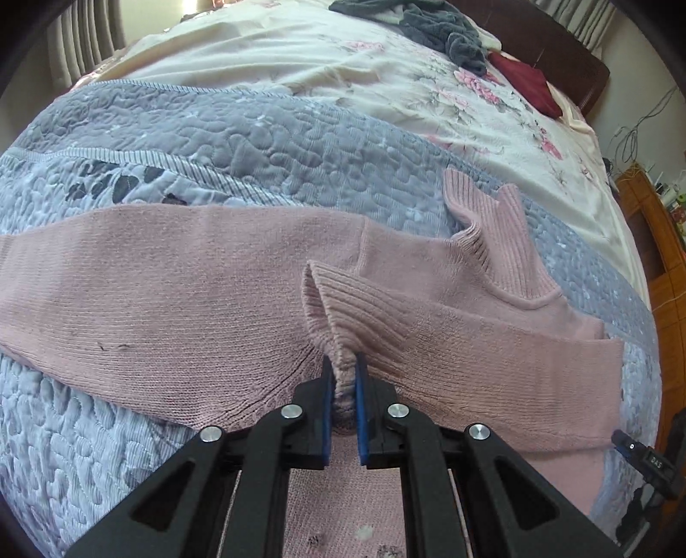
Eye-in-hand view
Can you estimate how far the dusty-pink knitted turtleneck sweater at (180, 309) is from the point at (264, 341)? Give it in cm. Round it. I'd say 6 centimetres.
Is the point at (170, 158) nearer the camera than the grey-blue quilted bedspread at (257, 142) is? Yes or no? yes
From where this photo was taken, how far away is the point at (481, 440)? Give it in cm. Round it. About 6 centimetres from the camera.
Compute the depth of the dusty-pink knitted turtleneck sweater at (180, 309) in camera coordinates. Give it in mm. That's 140 millimetres.
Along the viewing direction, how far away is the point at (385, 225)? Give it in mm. The depth is 213 millimetres.
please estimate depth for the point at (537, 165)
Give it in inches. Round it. Roughly 14 inches.
